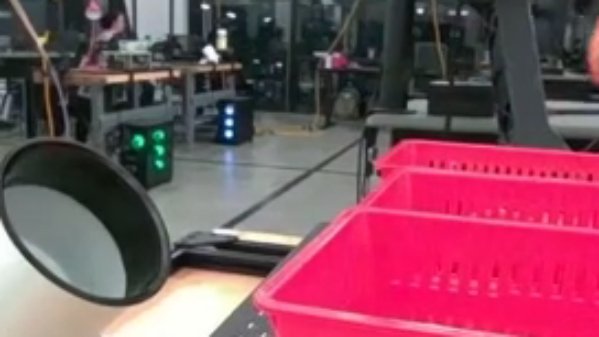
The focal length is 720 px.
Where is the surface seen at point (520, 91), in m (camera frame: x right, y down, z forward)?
(0.221, -0.075, 0.735)

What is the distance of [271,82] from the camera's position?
6.27 meters

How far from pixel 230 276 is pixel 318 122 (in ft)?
18.36

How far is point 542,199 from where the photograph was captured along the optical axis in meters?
0.36

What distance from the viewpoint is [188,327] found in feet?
2.11

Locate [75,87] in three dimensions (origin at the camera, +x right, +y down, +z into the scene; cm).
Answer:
(-138.3, -49.4, 441.9)

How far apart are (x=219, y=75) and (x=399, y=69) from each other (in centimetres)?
488.8

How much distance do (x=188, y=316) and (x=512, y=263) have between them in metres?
0.45

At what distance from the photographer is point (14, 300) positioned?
364 millimetres

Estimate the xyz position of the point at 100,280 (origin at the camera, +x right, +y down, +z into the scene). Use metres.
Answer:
(-0.125, 0.071, 0.437)

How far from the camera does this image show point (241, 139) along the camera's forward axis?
6.04 meters

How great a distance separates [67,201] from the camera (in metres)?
0.45

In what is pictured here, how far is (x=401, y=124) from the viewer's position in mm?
1211

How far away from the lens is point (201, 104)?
5.87m

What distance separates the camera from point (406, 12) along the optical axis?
1191mm
